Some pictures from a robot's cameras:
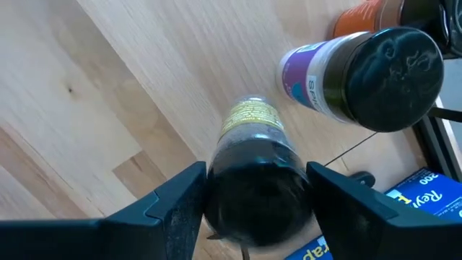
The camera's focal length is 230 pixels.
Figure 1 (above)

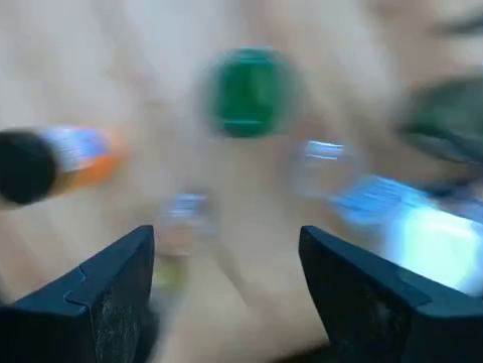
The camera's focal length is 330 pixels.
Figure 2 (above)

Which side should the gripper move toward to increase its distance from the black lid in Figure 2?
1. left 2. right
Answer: 2
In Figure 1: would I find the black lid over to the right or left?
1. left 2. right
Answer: 2
